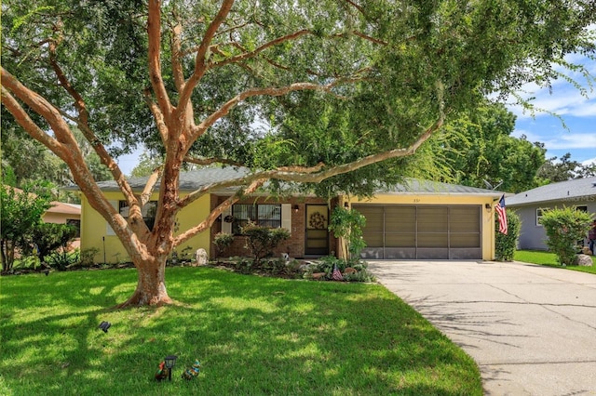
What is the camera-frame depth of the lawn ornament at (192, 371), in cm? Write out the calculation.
Edge pixels: (182, 378), (200, 362)
Actual size across the line of sight ≈ 22.3 cm
Size in the image = √((200 − 182)² + (378 − 362)²) = 24 px
Focal length ≈ 360 px
Depth = focal length × actual size / size in the image = 360 × 22.3 / 24 = 334.5 cm
